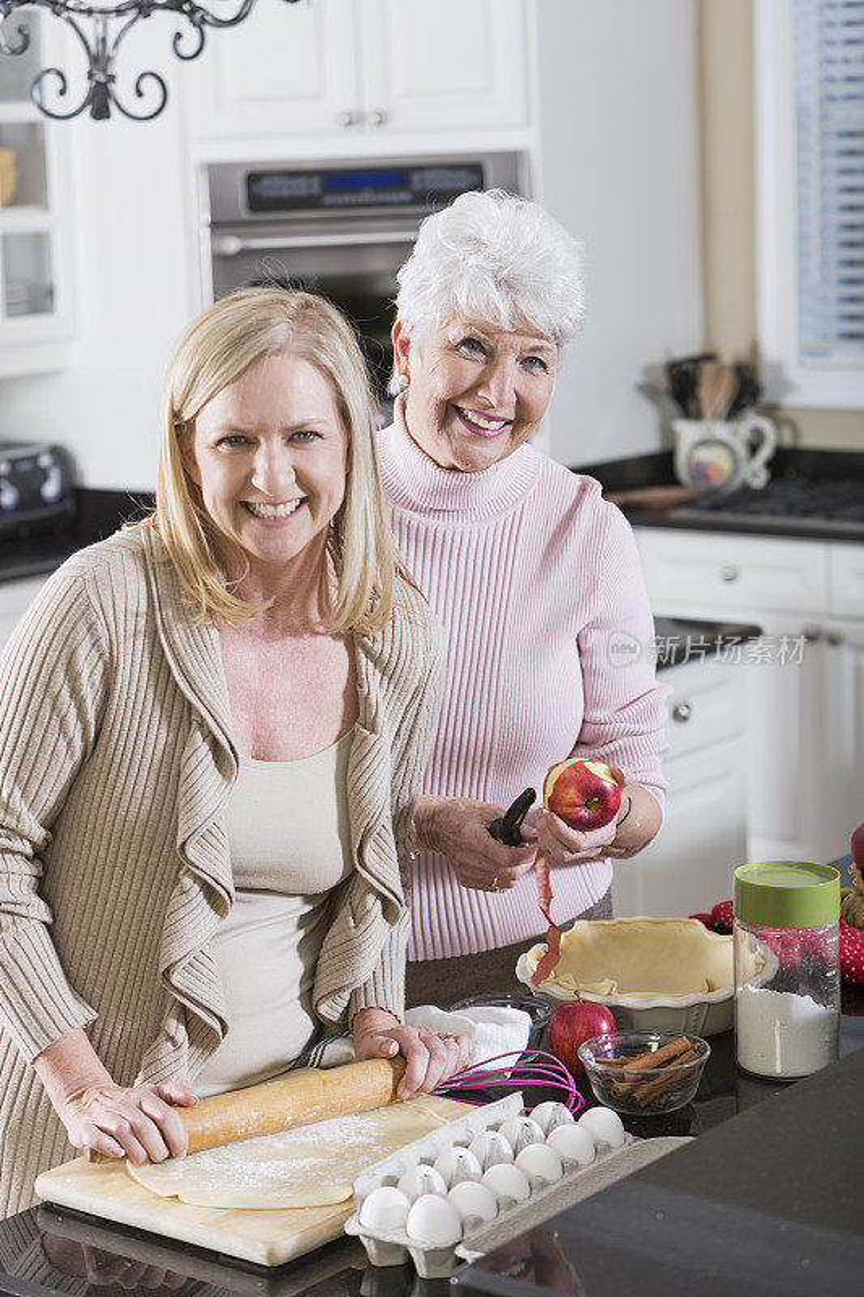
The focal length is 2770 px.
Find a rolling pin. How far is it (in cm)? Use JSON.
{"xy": [286, 1104], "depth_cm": 240.6}
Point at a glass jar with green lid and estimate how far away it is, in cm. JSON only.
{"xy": [787, 967], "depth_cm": 252.0}
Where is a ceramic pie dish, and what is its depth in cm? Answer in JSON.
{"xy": [644, 973], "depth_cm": 274.8}
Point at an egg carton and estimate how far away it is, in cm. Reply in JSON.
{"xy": [469, 1241], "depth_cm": 218.1}
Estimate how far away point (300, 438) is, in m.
2.440
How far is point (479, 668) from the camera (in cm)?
303.9
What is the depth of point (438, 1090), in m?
2.522
